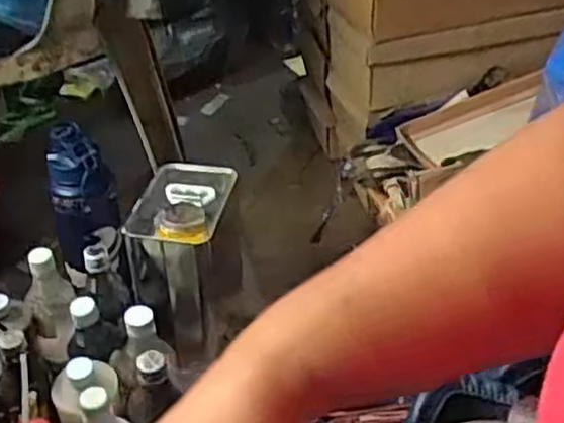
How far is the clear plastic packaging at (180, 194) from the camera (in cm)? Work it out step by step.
Edge pixels: (122, 232), (237, 172)
True size ≈ 16.0 cm
Size in pixels = sqrt((237 - 122)^2 + (232 - 172)^2) = 130 px
Focal length ≈ 740 px
Distance = focal length * true size / size in pixels = 740 * 16.0 / 130 = 91.1 cm
